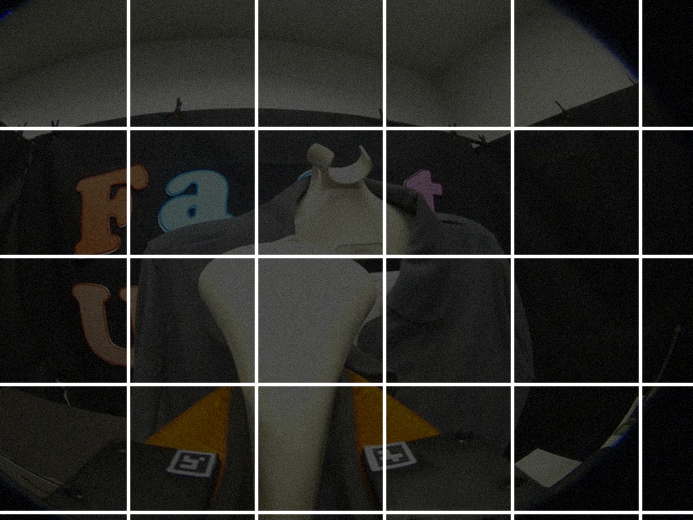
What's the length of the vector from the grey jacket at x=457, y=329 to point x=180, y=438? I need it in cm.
The distance is about 27.6 cm.
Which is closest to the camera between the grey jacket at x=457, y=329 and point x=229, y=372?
Should be point x=229, y=372.
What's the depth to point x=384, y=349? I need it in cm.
The depth is 24.7 cm.
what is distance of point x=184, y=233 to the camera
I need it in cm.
About 24.2 cm.
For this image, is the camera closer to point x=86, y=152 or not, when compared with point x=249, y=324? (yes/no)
No.
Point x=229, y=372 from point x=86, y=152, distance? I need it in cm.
It's about 116.5 cm.
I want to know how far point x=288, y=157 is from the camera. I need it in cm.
Roughly 92.6 cm.
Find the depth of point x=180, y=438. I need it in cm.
Roughly 6.8 cm from the viewpoint.
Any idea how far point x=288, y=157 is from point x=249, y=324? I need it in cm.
Looks like 93.0 cm.
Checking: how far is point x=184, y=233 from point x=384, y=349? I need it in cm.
Around 22.8 cm.
